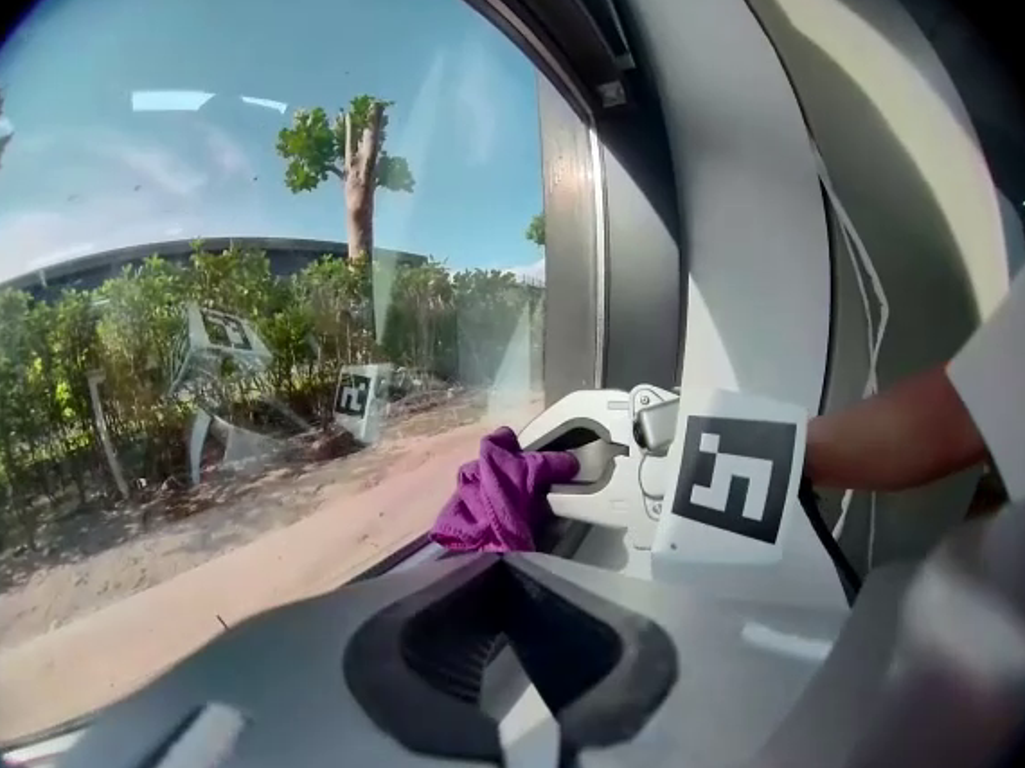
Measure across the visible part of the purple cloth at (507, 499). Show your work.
Actual size ≈ 8.0 cm
Edge pixels: (457, 472), (547, 521)
Apparent size = √((547 − 457)² + (521 − 472)²) = 102 px
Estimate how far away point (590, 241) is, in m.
0.39
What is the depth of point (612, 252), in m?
0.38
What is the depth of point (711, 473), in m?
0.11
